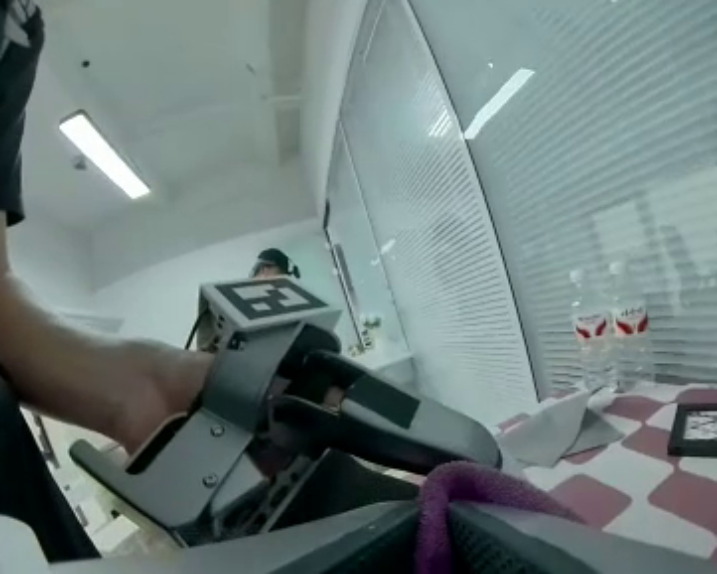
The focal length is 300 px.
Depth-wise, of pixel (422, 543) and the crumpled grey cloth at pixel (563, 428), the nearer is pixel (422, 543).
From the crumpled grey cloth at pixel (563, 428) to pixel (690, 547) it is twenty-five centimetres.
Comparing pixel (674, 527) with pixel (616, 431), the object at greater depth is pixel (616, 431).
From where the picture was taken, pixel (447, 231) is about one hundred five centimetres away.
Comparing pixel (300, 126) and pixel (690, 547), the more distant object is pixel (300, 126).
